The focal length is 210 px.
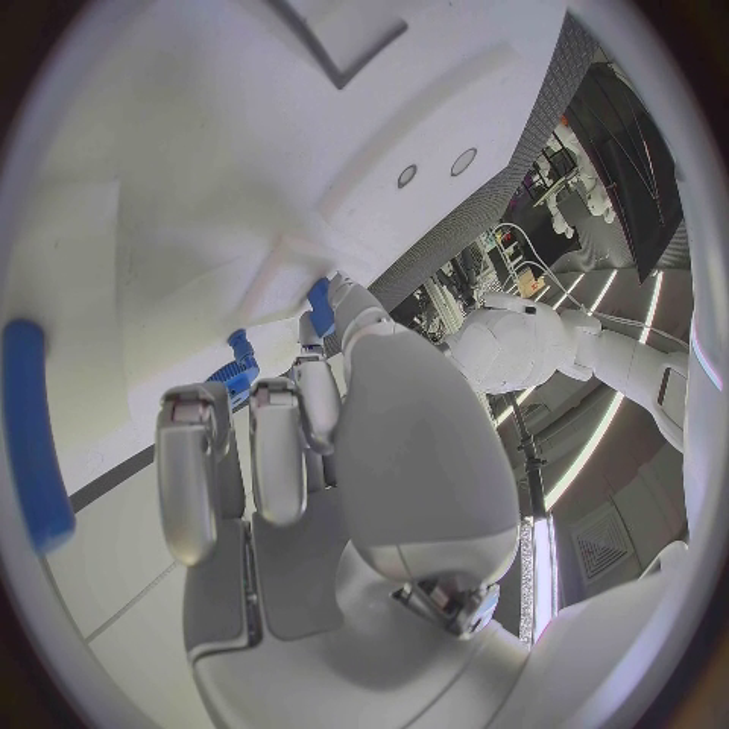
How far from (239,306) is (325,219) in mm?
62

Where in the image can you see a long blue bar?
[35, 433]

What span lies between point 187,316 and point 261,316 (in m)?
0.058

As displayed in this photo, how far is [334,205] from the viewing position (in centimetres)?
8.7

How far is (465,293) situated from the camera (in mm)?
669

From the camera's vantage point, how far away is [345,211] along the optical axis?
0.312ft

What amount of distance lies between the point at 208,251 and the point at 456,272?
2.682 ft

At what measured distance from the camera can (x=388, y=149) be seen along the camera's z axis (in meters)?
0.070

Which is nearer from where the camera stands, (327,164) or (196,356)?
(327,164)

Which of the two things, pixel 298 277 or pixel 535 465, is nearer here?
pixel 298 277

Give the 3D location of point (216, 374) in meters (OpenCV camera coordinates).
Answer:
(-0.117, 0.006, 0.148)

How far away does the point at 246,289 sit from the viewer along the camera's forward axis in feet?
0.321

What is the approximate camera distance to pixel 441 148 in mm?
78

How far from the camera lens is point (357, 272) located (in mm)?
173

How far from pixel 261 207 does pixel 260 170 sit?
0.046 ft

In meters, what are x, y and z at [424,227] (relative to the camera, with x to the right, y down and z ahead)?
(0.064, -0.105, 0.172)

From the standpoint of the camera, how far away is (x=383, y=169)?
3.13 inches

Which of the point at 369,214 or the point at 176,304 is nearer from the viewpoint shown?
the point at 176,304
